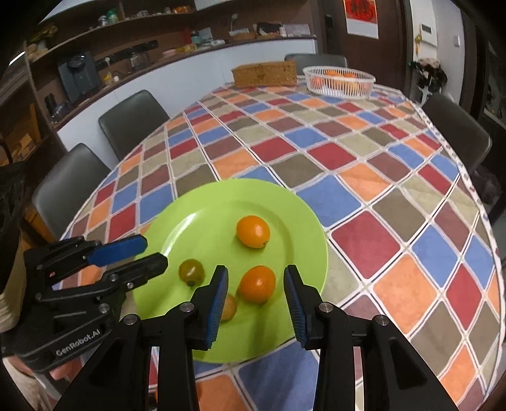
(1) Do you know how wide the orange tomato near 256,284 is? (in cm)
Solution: 3.0 centimeters
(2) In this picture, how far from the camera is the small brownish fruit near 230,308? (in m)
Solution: It's about 0.155 meters away.
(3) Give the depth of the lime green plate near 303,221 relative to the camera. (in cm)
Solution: Roughly 20.5 centimeters.
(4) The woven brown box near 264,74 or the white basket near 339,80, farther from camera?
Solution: It's the woven brown box.
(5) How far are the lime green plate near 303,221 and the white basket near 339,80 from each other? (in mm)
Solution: roughly 543 millimeters
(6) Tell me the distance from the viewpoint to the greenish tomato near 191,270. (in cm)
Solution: About 17.8 centimeters.
